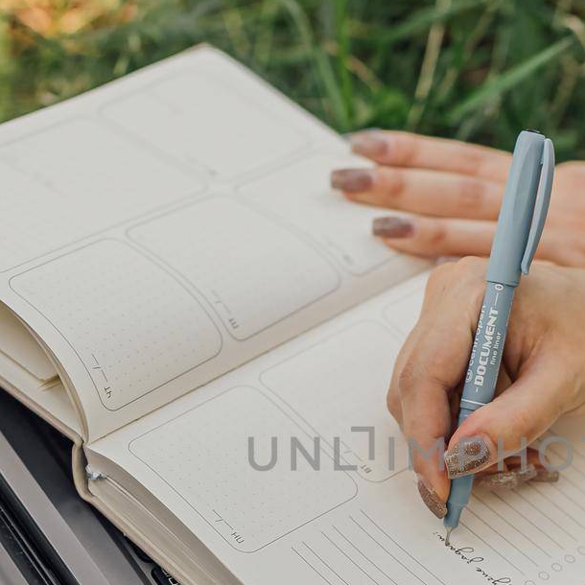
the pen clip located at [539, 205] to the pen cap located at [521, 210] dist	0.7 centimetres
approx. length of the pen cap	5.0 centimetres
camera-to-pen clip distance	67.3 centimetres
